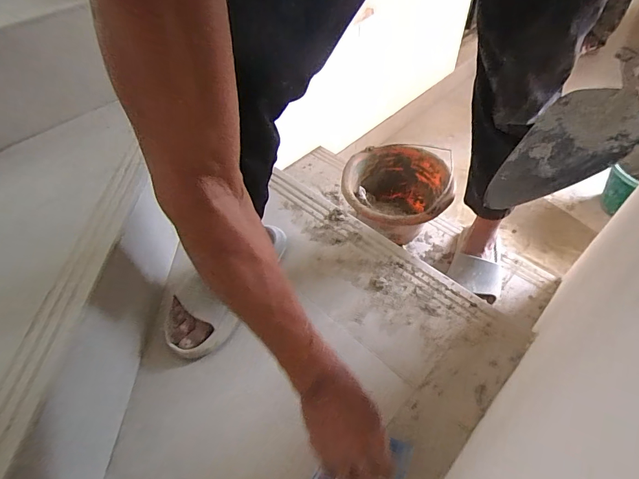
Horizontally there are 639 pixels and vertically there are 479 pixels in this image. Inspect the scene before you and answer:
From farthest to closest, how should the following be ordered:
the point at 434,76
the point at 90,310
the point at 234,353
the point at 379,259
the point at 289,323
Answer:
the point at 434,76, the point at 379,259, the point at 234,353, the point at 90,310, the point at 289,323

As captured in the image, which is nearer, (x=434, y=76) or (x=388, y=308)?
(x=388, y=308)

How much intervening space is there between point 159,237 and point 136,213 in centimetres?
7.1

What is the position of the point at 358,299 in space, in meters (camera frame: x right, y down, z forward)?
(0.068, 0.103, 0.640)

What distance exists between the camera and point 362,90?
1.239 metres

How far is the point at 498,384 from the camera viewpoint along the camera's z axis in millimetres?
536

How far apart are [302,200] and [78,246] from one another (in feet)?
1.386

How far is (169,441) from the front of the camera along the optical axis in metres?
0.514

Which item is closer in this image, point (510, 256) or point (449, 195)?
point (449, 195)

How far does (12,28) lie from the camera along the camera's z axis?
0.704 m

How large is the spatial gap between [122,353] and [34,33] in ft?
2.267

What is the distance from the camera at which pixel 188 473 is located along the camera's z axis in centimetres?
49.3

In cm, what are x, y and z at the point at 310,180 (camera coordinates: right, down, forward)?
(-2.7, -17.4, 108.7)

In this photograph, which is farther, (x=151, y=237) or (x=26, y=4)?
(x=26, y=4)

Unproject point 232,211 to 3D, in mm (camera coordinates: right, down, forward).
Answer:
(-70, -23, 298)

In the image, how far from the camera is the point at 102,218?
1.749 ft

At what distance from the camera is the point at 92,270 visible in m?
0.474

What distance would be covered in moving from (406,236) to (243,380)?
0.502 metres

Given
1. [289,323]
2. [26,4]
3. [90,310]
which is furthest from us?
[26,4]

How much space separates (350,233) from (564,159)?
1.453 ft

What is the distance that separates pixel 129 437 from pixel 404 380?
15.53 inches

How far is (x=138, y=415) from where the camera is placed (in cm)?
52.5

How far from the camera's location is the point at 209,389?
1.830ft
